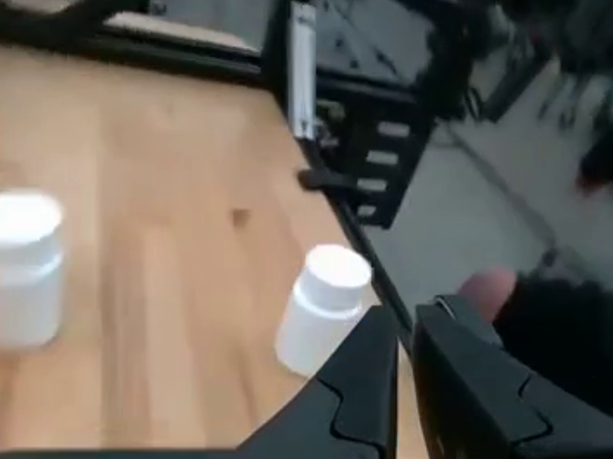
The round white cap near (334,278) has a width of 3.4 centimetres.
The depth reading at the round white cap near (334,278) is 29.5 centimetres.
